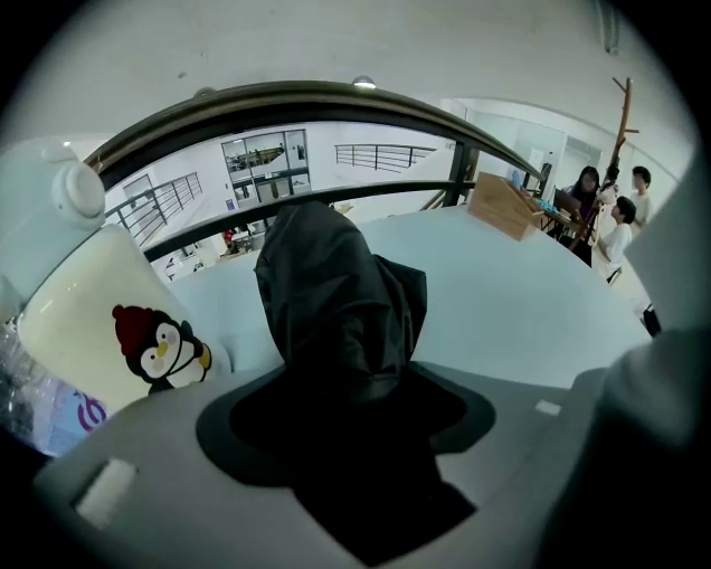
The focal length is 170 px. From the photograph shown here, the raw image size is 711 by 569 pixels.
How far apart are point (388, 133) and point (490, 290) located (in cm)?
579.6

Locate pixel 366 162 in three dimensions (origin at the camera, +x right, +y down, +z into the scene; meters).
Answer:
(0.402, -4.321, 5.202)

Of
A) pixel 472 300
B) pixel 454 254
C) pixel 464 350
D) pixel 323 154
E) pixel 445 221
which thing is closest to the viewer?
pixel 464 350

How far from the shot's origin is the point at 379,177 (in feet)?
16.463

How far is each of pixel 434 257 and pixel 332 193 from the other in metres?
0.271

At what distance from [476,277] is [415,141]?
503.0 centimetres

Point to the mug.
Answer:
(108, 324)

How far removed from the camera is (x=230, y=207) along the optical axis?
5.324 meters

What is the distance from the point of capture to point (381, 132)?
4.042 metres

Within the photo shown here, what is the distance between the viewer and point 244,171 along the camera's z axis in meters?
5.053

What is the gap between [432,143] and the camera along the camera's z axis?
10.250 feet

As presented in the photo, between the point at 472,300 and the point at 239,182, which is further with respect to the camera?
the point at 239,182

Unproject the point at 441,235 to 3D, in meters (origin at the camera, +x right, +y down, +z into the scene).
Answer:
(0.163, -0.093, 0.296)

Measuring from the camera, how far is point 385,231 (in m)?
0.299

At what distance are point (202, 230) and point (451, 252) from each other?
47.5 cm

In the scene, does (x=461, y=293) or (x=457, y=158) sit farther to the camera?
(x=457, y=158)

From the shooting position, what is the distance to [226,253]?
6048 mm

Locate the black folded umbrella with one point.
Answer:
[332, 302]

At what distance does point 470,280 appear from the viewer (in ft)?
0.699
